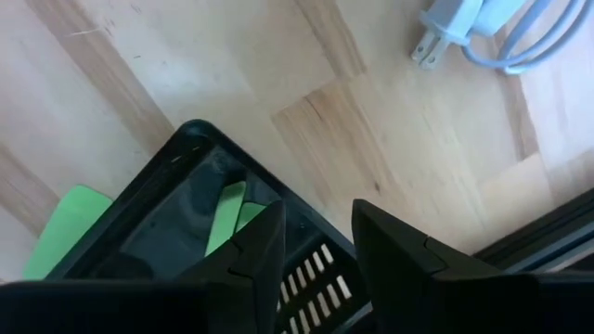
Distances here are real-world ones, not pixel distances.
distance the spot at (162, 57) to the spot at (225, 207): 3.2 in
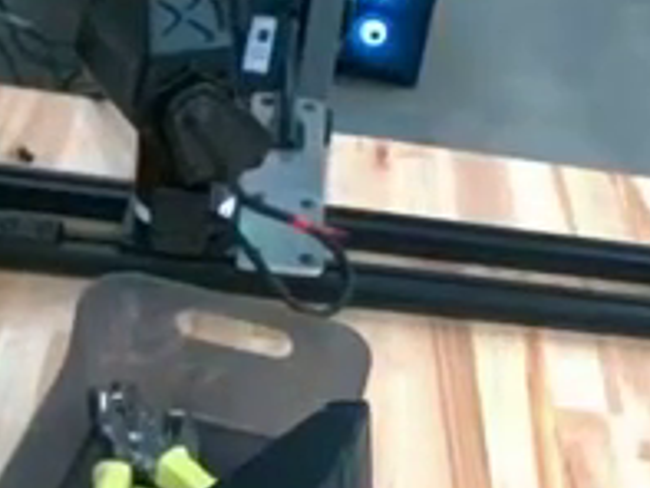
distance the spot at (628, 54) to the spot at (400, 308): 96.7 in
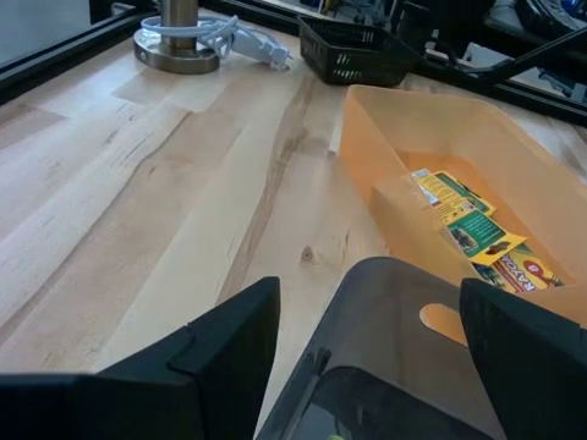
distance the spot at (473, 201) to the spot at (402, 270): 8.2 in
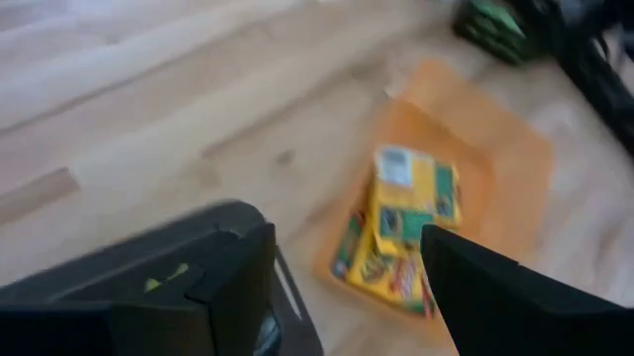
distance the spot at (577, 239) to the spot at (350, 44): 15.8 in
